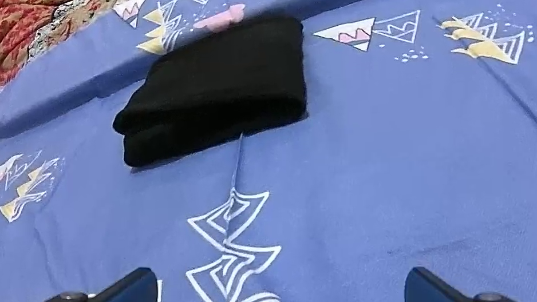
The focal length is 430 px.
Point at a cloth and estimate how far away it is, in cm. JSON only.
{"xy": [236, 82], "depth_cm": 41.8}
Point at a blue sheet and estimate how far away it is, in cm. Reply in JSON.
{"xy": [529, 97], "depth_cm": 30.4}
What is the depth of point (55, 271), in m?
0.357
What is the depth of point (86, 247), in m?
0.373
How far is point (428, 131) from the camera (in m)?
0.326
